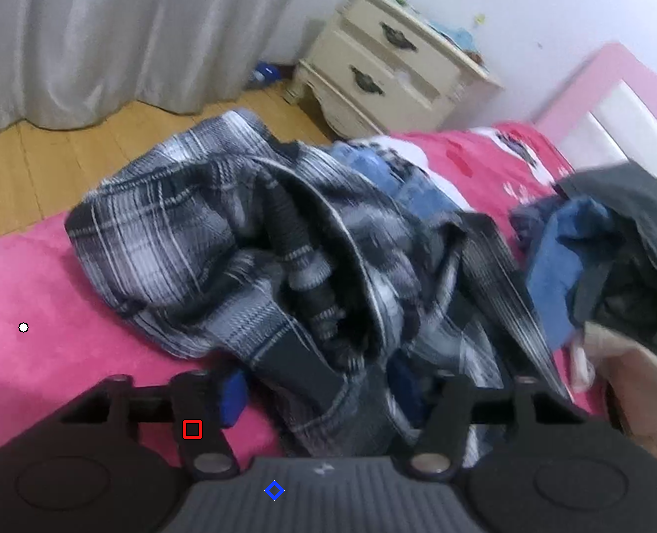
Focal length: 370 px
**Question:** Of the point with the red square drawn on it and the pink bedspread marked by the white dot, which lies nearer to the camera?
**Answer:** The point with the red square drawn on it

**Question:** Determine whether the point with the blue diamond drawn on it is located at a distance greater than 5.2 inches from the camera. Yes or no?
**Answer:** No

